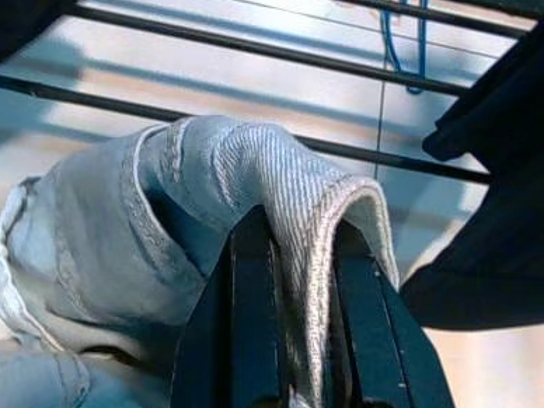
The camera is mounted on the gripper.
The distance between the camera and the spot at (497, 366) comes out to 76.0 cm.
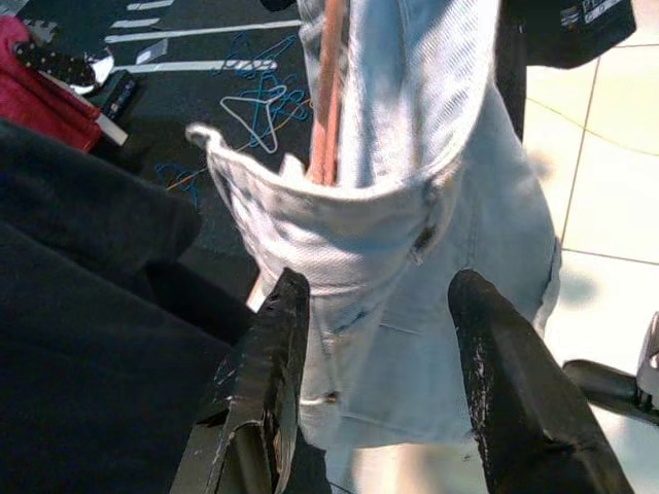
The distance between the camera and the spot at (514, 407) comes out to 6.6 cm.
